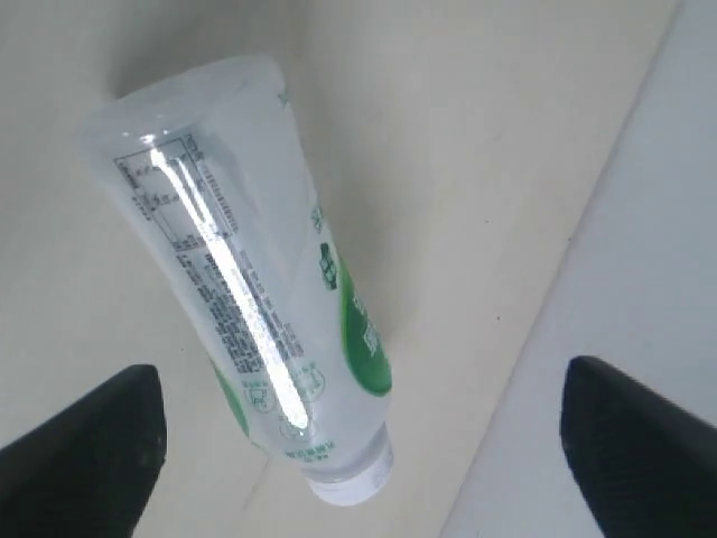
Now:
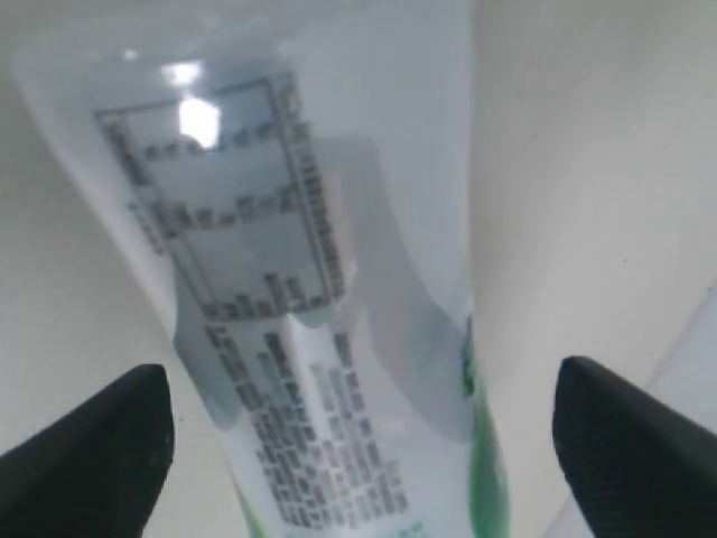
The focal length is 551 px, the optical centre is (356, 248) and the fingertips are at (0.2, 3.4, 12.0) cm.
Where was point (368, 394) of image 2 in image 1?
[265, 283]
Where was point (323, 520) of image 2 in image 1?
[258, 365]
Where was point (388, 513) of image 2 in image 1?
[293, 357]
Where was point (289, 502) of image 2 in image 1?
[239, 358]
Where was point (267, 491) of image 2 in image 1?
[226, 354]
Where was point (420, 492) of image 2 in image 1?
[310, 343]
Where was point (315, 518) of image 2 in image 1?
[254, 364]
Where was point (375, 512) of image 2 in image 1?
[285, 356]
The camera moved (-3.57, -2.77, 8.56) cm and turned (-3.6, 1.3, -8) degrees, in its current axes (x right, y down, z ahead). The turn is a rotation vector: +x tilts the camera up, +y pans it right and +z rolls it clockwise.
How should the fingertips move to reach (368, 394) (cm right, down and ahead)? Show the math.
Match in image 1: (265, 283)
Lens distortion: small
Corrected for the turn = (265, 283) rotated by (3.6, -1.3, 8) degrees = (251, 235)
Parallax in y = 235 − 394 = -159 px
Pixels from centre = 235 − 248 = -13 px
Depth = (focal length × move down − pixels from centre × move ahead) / parallax = (551 × (-2.77) − (-13) × 8.56) / (-159) = (-1526.27 − (-111.28)) / (-159) = -1414.99 / (-159) = 8.9 cm
Right of the camera = (x − centre x) × depth / focal length = (368 − 356) × 8.9 / 551 = 0.2 cm
Down from the camera = (y − centre y) × depth / focal length = (394 − 248) × 8.9 / 551 = 2.4 cm
From the fingertips = (right, down, depth) − fingertips = (0.2, 2.4, 8.9) − (0.2, 3.4, 12.0) = (0.0, -1.0, -3.1) cm
Between the fingers? no
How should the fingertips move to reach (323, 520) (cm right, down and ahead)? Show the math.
Match in image 1: (258, 365)
Lens distortion: small
Corrected for the turn = (258, 365) rotated by (3.6, -1.3, 8) degrees = (233, 314)
Parallax in y = 314 − 520 = -206 px
Pixels from centre = 314 − 248 = 66 px
Depth = (focal length × move down − pixels from centre × move ahead) / parallax = (551 × (-2.77) − 66 × 8.56) / (-206) = (-1526.27 − 564.96) / (-206) = -2091.23 / (-206) = 10.2 cm
Right of the camera = (x − centre x) × depth / focal length = (323 − 356) × 10.2 / 551 = -0.6 cm
Down from the camera = (y − centre y) × depth / focal length = (520 − 248) × 10.2 / 551 = 5.0 cm
From the fingertips = (right, down, depth) − fingertips = (-0.6, 5.0, 10.2) − (0.2, 3.4, 12.0) = (-0.8, 1.6, -1.8) cm
Between the fingers? yes
